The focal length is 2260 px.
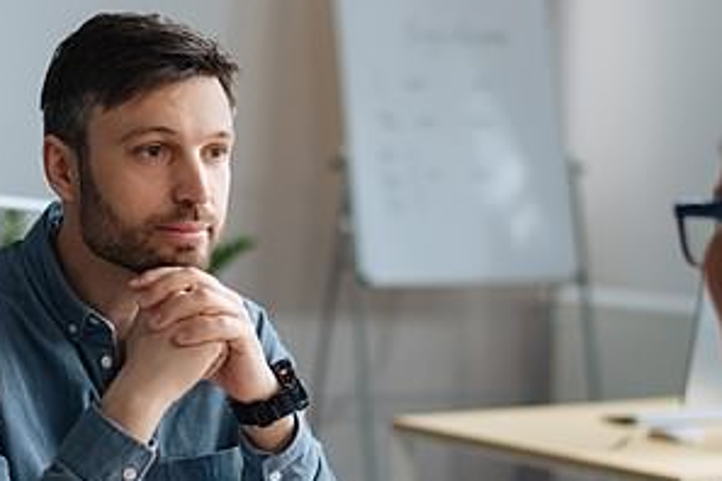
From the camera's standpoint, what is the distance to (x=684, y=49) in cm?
670

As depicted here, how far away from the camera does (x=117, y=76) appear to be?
7.53ft

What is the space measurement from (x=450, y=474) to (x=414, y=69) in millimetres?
1302

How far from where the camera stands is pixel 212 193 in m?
2.30

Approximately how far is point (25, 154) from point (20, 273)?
3619mm

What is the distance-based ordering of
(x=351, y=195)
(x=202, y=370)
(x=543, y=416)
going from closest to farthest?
(x=202, y=370) < (x=543, y=416) < (x=351, y=195)

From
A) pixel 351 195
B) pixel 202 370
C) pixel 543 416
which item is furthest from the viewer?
pixel 351 195

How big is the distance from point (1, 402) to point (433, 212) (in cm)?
418

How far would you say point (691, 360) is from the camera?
14.1ft

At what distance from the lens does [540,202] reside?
6600mm

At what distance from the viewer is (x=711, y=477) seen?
153 inches

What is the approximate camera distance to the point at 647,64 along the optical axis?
22.4 ft

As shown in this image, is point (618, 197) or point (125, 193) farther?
point (618, 197)

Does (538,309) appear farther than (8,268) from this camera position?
Yes

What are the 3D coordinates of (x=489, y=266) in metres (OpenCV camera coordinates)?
(0.37, 0.07, 6.48)

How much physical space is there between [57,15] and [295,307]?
1.12 m

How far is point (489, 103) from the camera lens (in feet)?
21.4

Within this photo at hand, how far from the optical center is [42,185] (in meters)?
5.93

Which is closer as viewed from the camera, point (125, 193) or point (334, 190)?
point (125, 193)

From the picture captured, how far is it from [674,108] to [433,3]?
82 cm

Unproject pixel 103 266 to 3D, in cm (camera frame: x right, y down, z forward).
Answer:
(-27, 3, 233)

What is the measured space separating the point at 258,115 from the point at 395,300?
0.73m

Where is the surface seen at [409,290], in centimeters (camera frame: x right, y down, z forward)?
(14, 15, 672)
